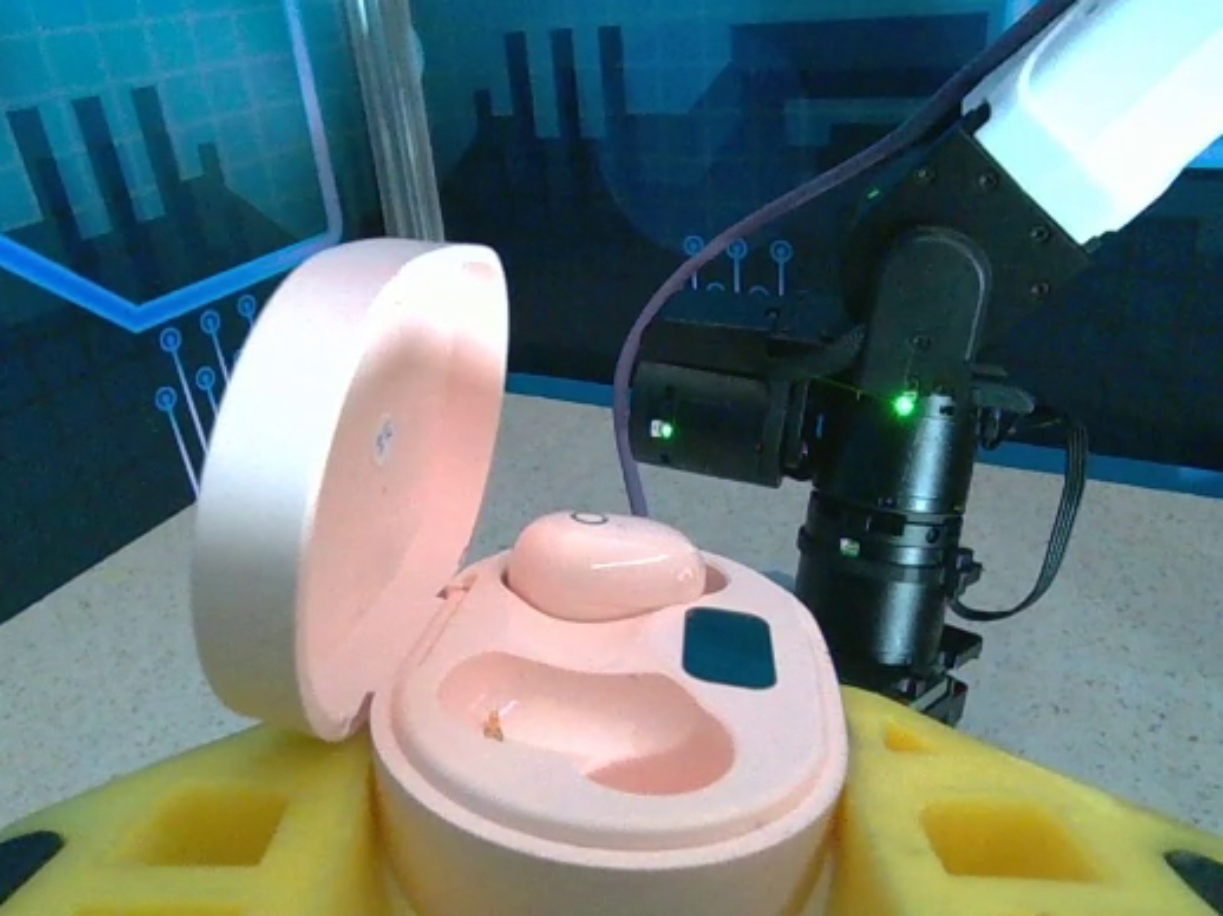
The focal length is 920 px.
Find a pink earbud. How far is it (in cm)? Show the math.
Pixel: (600, 563)
Edges: (506, 567), (707, 567)
Span in pixels = 707 - 506 = 201 px
Actual span: about 2.1 cm
Depth = focal length * actual span / span in pixels = 920 * 2.1 / 201 = 9.6 cm
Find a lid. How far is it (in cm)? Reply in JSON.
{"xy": [350, 487], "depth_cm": 7.6}
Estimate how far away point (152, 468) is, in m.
0.665
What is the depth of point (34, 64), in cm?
55.8
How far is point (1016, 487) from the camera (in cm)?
61.7
